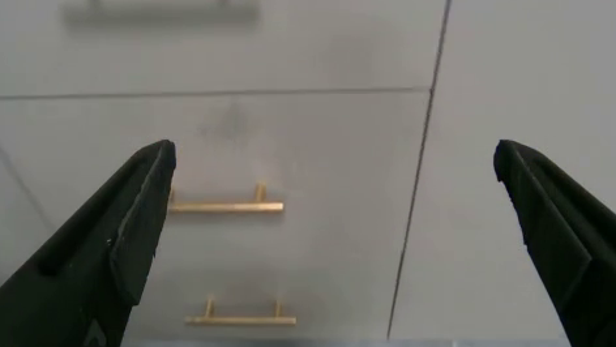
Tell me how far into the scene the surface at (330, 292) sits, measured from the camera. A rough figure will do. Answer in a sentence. It's roughly 61 centimetres from the lens.
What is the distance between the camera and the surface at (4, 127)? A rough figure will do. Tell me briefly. Somewhere near 38 centimetres.
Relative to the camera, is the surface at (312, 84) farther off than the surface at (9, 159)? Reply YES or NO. NO
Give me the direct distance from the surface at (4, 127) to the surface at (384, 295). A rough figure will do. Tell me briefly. approx 50 centimetres
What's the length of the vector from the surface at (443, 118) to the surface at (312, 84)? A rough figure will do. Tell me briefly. Around 13 centimetres.
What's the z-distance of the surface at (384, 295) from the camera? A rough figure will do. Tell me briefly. Around 62 centimetres.
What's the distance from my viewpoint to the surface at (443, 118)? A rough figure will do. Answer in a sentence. The surface at (443, 118) sits about 39 centimetres away.
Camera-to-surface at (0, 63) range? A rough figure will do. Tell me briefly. Looks like 33 centimetres.
